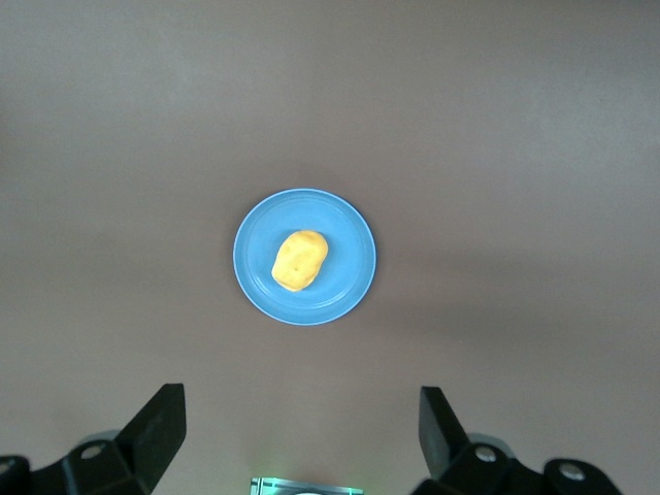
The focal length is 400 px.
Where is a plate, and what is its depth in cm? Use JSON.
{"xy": [292, 210], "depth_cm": 56.1}
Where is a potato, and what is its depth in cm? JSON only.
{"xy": [303, 252], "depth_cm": 53.0}
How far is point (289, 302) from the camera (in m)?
0.590
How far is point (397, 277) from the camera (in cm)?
58.8
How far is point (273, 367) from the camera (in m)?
0.628
